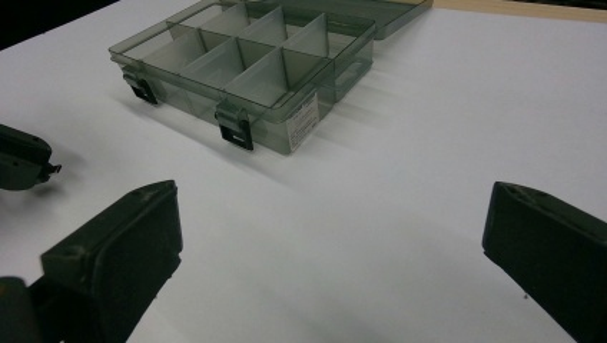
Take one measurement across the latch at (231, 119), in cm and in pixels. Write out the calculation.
True size ~ 3.3 cm
Opposite edges: (226, 102), (241, 147)
Apparent size = sqrt((241 - 226)**2 + (147 - 102)**2) = 47 px
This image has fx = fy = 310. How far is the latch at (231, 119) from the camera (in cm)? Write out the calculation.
Distance from the camera = focal length * true size / apparent size = 310 * 3.3 / 47 = 21.8 cm
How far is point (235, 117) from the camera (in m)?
0.20
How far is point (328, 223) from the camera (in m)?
0.18
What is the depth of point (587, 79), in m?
0.23
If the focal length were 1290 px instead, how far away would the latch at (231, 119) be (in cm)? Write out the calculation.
Distance from the camera = focal length * true size / apparent size = 1290 * 3.3 / 47 = 90.6 cm
